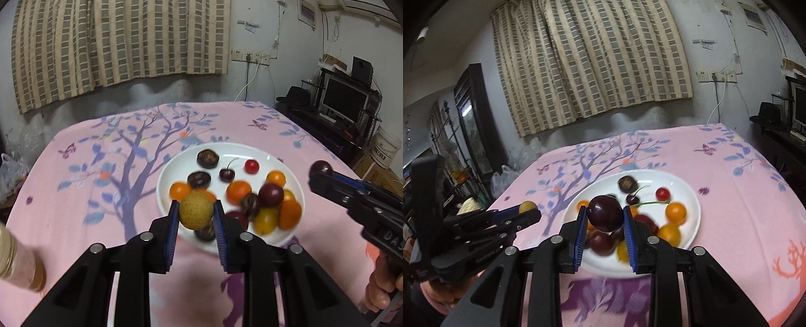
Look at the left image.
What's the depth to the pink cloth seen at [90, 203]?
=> Depth: 25.3 centimeters.
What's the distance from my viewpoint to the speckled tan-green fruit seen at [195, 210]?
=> About 10.6 centimeters from the camera.
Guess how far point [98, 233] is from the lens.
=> It's roughly 21.0 centimeters from the lens.
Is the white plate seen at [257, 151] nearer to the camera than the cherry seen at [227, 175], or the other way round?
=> Going with the cherry.
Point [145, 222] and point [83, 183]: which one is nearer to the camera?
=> Going with point [145, 222].
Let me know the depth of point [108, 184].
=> About 29.4 centimeters.
